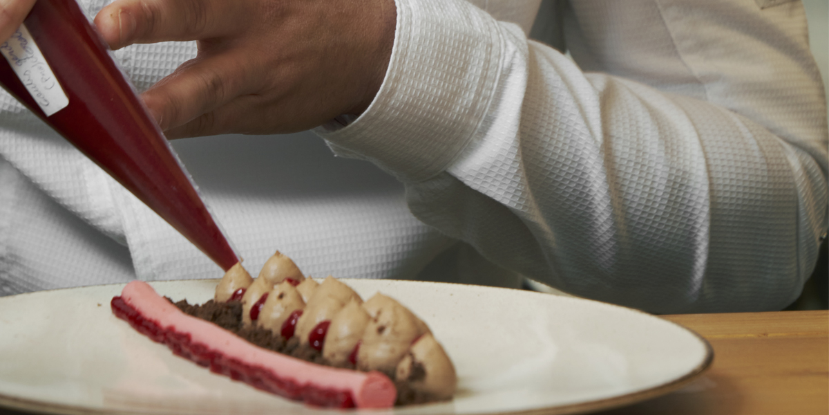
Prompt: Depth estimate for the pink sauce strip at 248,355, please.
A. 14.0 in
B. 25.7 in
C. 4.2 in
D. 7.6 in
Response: A

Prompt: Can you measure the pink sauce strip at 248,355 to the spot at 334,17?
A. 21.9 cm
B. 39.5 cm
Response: A

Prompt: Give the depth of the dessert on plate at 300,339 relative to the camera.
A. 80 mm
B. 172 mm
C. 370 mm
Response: C

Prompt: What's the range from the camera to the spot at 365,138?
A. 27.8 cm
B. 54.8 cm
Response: B

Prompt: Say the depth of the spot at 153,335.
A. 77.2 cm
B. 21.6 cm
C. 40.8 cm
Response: C

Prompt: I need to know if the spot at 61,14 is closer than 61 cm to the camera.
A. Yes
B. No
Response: A

